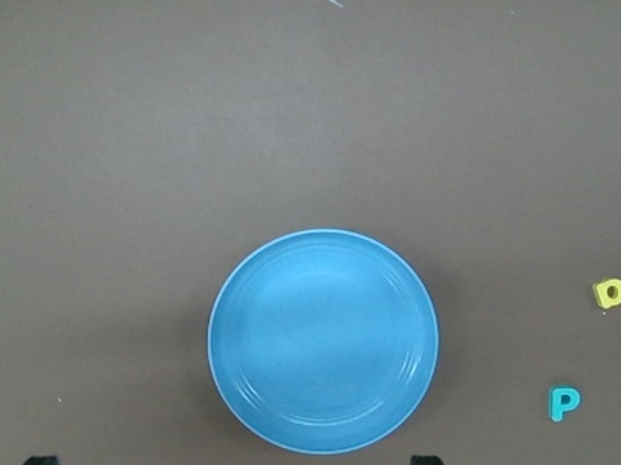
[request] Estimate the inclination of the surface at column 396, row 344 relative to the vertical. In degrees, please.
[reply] 78
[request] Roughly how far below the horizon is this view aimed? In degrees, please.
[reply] 85
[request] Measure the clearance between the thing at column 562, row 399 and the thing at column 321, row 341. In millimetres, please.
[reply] 115
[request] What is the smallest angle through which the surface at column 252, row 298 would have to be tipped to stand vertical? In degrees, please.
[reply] 74
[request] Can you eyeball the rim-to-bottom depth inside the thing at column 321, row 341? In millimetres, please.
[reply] 17
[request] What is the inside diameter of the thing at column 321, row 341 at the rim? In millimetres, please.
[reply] 185
